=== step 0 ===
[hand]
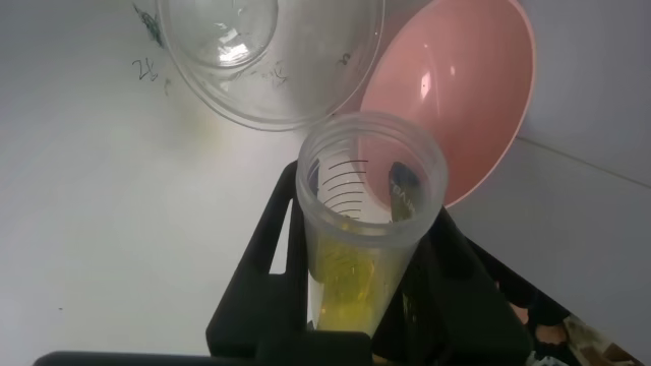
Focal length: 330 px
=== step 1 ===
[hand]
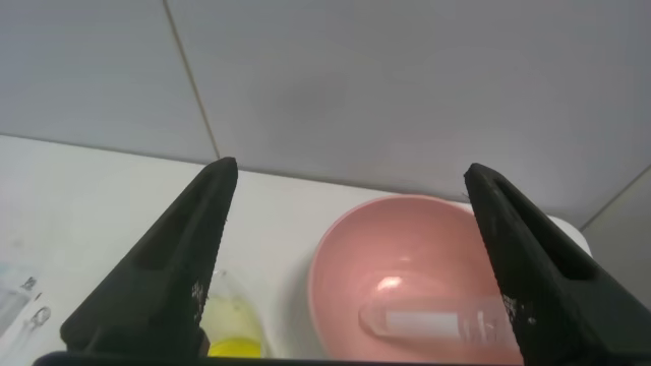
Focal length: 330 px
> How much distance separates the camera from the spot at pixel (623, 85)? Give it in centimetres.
about 23.0 centimeters
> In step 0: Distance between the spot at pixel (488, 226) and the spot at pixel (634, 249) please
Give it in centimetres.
about 27.7 centimeters
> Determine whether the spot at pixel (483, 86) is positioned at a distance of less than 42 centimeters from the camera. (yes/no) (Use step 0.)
yes
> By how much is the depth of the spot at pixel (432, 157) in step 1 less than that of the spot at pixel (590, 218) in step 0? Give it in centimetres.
7.6 centimeters
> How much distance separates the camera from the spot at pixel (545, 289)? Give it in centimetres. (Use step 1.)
about 7.6 centimeters
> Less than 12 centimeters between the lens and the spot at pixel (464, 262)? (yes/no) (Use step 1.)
no
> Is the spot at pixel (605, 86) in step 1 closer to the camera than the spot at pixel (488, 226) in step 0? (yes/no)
yes
